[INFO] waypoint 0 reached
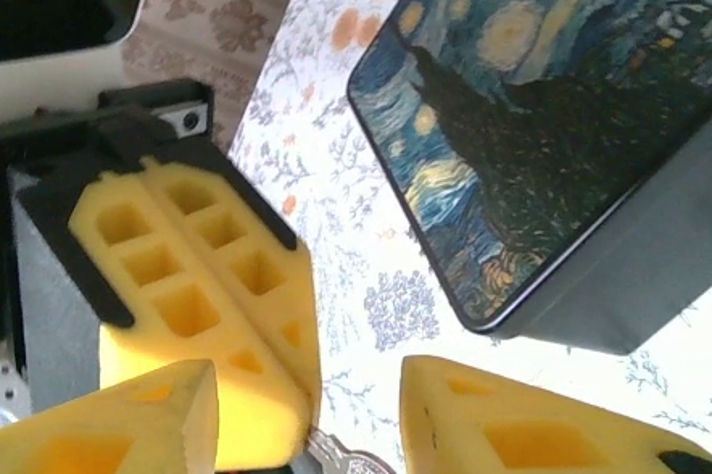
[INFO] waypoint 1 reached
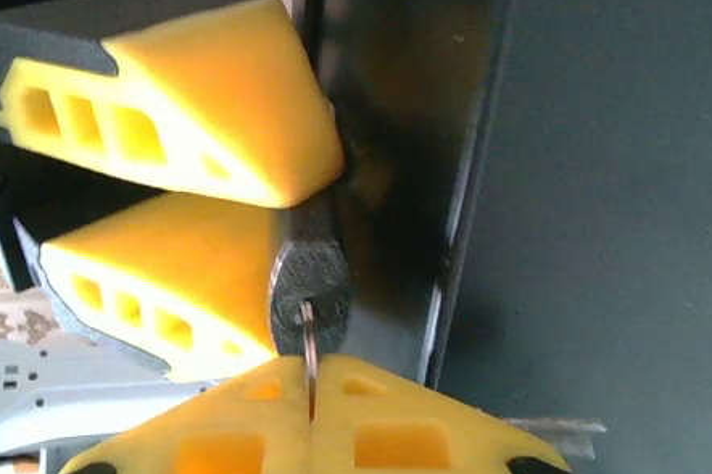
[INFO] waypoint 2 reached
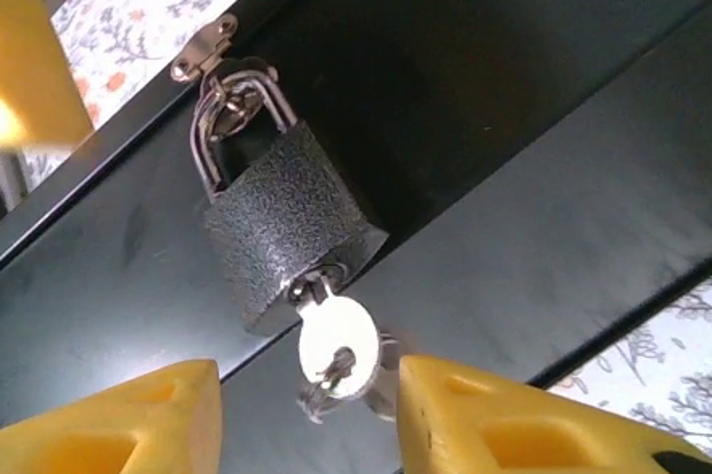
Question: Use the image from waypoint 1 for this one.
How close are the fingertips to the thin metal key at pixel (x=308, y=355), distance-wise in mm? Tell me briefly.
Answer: Estimated at 8 millimeters.

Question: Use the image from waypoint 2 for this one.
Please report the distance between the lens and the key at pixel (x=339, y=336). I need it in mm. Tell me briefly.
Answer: About 108 millimeters.

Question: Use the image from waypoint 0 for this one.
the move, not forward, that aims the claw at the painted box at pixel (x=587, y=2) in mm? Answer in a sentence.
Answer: Shift 103 millimeters right and 23 millimeters up.

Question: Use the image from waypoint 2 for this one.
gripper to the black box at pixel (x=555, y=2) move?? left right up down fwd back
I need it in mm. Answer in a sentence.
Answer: The fingertips need to go 48 millimeters right, 46 millimeters up and 52 millimeters forward.

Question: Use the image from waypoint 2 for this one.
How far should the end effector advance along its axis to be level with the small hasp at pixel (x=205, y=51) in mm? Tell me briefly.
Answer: Estimated 83 millimeters.

